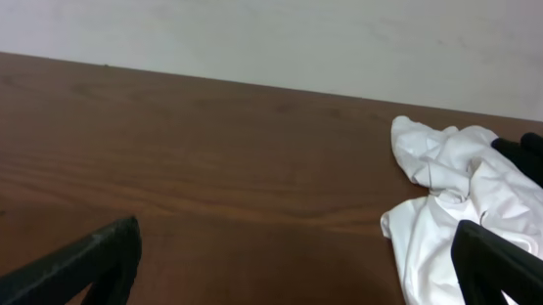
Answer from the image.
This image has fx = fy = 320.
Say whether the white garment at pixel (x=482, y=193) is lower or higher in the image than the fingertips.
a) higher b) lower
a
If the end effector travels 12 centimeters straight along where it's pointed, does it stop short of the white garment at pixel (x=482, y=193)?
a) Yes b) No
a
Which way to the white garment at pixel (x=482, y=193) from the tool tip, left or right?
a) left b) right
b
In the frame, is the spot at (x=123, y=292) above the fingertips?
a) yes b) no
b
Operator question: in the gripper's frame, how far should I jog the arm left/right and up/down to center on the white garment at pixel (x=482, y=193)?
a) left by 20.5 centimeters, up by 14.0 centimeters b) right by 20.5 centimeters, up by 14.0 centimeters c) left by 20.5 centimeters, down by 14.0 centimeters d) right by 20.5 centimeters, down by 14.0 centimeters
d
